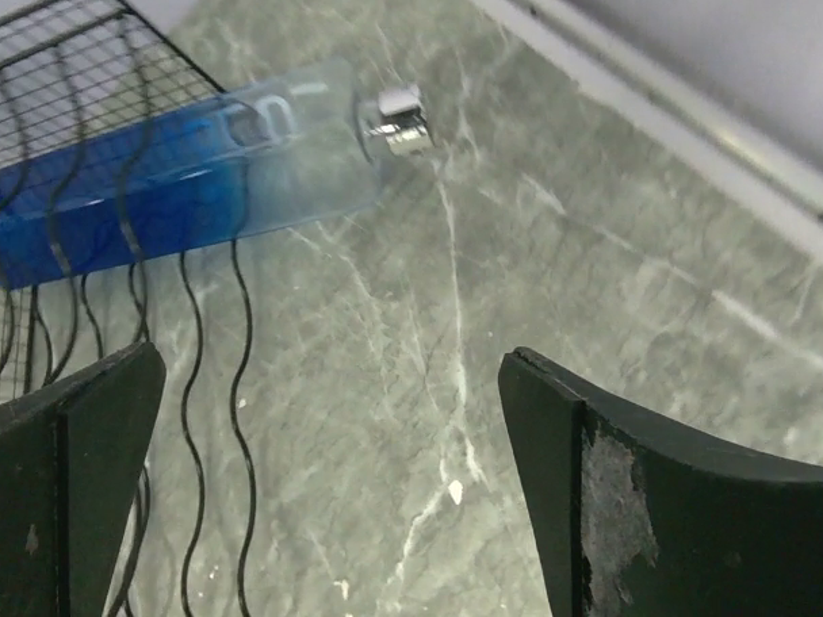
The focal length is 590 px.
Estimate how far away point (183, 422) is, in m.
0.337
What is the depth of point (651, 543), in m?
0.076
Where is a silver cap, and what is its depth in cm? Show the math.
Pixel: (404, 129)
Edges: (390, 89), (407, 153)
Size in pixels = √((407 − 390)² + (153 − 89)²) = 66 px
Physical size ≈ 3.1 cm
Depth = focal length × physical size / size in pixels = 590 × 3.1 / 66 = 27.7 cm
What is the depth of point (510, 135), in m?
0.327
